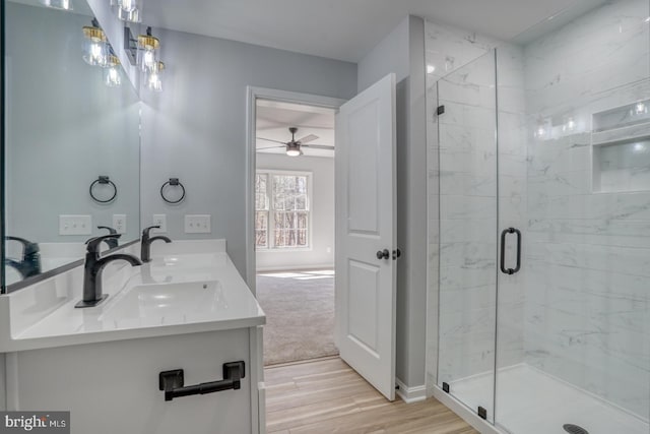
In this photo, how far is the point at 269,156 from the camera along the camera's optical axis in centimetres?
659

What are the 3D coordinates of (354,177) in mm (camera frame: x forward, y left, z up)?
(2436, -229, 302)

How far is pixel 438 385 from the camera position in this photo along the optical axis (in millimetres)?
2123

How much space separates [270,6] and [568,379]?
3201mm

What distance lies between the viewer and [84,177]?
4.28 ft

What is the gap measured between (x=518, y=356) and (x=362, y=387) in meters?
1.27

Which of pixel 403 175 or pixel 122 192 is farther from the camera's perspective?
pixel 403 175

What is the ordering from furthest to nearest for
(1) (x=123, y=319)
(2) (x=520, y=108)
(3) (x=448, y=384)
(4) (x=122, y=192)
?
(2) (x=520, y=108) → (3) (x=448, y=384) → (4) (x=122, y=192) → (1) (x=123, y=319)

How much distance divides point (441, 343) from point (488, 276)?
580 mm

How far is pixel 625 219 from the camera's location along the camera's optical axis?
1989 mm

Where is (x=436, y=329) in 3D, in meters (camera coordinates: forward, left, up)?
(2.18, -0.76, -0.77)

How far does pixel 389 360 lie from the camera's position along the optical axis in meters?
2.04

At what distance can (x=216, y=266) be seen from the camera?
1.78 m

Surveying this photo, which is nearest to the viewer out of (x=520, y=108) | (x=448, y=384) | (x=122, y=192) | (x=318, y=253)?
(x=122, y=192)

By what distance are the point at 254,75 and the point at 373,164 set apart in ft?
3.72

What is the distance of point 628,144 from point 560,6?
967 mm

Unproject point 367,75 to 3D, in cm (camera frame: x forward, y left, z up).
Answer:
(260, -34, 115)

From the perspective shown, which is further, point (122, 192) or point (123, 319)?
point (122, 192)

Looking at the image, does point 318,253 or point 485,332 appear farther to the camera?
point 318,253

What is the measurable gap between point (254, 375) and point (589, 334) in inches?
94.3

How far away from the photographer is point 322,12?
203 centimetres

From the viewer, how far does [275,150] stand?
639 centimetres

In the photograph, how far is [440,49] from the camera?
2.20 metres
